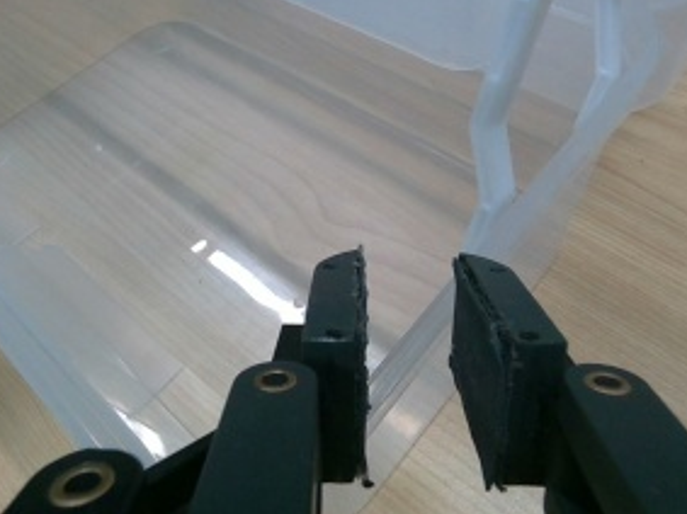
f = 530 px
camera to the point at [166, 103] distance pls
31.9 cm
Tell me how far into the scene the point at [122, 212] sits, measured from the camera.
27.5 cm
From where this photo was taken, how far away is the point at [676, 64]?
27.8 cm
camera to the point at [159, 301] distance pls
24.2 cm
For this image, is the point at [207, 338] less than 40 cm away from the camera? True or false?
true
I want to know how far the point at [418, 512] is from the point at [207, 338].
11.1 cm
